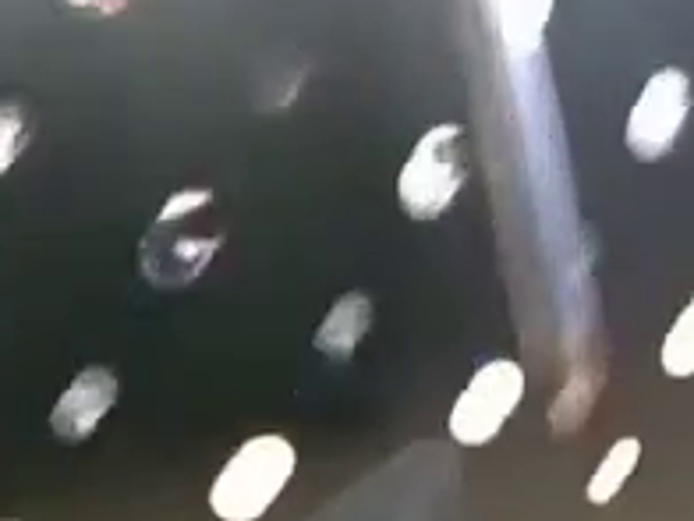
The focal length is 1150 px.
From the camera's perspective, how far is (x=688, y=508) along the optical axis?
129 mm

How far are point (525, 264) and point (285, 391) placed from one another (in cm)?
2.7

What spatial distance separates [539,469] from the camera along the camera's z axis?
12.3cm

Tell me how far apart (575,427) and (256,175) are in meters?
0.044

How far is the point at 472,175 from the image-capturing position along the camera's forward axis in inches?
4.48

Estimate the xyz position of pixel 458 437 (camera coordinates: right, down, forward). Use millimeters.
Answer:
(12, 19, 120)

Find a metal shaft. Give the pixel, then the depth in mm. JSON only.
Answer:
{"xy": [490, 79], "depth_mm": 108}

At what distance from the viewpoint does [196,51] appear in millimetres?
104

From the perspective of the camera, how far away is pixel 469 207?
4.50 inches

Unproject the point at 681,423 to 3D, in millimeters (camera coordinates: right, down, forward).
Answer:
(38, 19, 126)

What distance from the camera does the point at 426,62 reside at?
11.0 cm

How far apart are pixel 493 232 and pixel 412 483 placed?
32mm

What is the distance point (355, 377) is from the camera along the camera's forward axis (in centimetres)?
11.5

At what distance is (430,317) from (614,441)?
0.027 metres

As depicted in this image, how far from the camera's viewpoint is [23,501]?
4.30 inches
